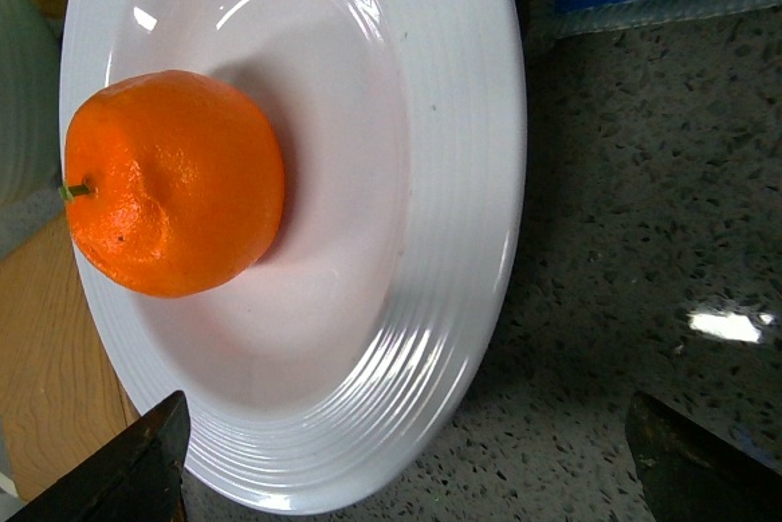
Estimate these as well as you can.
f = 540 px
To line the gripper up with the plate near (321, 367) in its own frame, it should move 1.8cm left and 3.6cm down.
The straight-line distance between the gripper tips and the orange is 9.8cm.
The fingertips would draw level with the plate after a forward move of 5.7cm.
